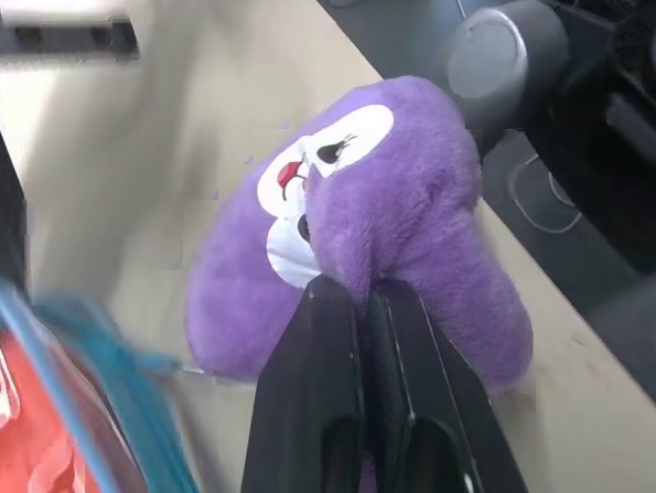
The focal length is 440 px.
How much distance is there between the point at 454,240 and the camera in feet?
0.316

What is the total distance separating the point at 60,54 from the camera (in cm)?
16.7

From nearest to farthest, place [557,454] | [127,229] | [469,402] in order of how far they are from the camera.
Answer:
[469,402], [557,454], [127,229]

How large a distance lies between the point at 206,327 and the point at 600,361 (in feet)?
0.476

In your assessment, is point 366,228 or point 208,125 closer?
point 366,228

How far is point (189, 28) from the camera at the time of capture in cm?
28.5

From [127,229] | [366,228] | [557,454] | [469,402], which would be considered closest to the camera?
[469,402]

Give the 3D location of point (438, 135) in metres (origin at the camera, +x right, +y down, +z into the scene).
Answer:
(0.026, -0.026, 0.102)

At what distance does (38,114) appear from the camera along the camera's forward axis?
27.2 cm

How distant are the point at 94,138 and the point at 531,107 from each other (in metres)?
0.311

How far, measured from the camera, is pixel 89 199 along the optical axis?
0.234 m

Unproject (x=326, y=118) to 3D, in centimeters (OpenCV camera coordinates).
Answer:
(0.0, -3.8, 12.9)

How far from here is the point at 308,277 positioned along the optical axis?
10.5 centimetres

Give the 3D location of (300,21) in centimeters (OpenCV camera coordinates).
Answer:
(-1.7, -14.1, 27.2)

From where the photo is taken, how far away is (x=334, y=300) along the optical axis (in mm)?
77

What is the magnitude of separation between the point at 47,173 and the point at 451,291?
248mm

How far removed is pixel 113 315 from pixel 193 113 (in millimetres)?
123

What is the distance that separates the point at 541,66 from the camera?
1.031ft

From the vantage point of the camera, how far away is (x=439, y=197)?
0.096 meters

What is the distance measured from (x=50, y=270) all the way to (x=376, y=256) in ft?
0.650

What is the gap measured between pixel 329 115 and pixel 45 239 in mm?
182

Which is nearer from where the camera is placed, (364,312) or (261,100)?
(364,312)
